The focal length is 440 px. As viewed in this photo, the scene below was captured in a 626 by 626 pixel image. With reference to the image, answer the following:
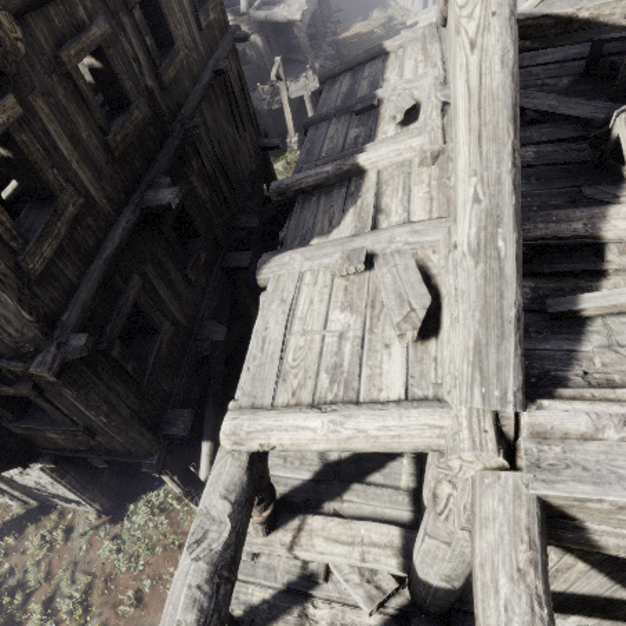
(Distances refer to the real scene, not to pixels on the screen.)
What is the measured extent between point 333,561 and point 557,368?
3.70 meters

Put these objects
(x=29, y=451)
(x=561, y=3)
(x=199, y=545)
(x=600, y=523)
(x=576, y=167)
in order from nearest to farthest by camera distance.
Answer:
(x=600, y=523), (x=199, y=545), (x=576, y=167), (x=29, y=451), (x=561, y=3)

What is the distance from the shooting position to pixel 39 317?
15.3 ft

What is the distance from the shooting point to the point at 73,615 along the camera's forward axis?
7.97 m

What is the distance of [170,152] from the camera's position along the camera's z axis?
7.32 meters

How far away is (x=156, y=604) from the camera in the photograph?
795 centimetres

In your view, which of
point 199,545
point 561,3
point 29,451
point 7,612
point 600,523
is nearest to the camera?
point 600,523

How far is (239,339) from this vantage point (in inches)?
424

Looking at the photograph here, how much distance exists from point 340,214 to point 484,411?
3370mm

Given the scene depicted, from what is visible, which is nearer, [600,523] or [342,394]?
[600,523]

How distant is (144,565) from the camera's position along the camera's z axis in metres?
8.40

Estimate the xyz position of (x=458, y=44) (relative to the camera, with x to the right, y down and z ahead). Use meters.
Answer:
(1.18, -2.23, 3.78)

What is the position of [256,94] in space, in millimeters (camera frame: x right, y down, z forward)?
(-2950, -11047, 21922)

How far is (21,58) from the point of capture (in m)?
4.46

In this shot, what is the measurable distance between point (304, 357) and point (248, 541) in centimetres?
312

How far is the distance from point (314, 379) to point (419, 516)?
8.72 feet

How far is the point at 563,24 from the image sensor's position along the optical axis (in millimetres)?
8620

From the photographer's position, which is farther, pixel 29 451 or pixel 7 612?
pixel 7 612

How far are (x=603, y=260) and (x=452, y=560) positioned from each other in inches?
119

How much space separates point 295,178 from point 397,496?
476 centimetres

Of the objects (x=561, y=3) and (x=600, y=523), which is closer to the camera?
(x=600, y=523)

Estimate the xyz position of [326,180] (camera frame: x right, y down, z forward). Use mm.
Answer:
(172, -1982, 6610)

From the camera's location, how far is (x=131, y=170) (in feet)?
21.2
